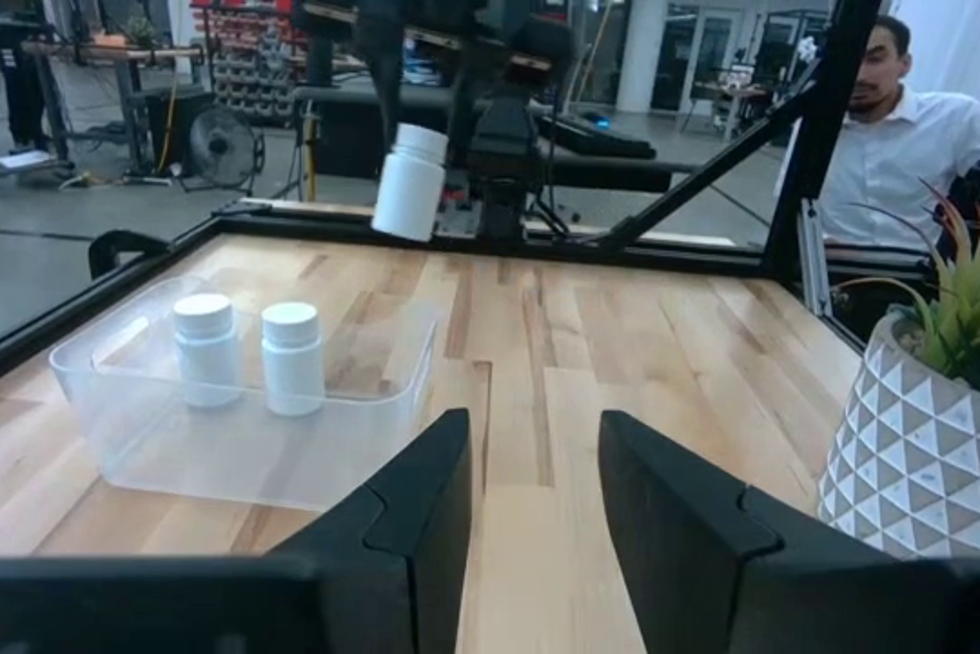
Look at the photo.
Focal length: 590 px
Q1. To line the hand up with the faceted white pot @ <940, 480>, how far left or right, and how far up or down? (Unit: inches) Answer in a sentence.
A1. Shift 8.2 in right and 4.2 in down.

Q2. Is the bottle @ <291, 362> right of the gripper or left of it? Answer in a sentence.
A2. That's left.

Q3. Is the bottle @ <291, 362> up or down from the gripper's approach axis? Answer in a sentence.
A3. Go down.

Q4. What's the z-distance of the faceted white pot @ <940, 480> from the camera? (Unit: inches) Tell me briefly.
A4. About 11.0 in from the camera.

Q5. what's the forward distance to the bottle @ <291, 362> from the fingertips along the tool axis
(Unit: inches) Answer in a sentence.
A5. It's 8.5 in.

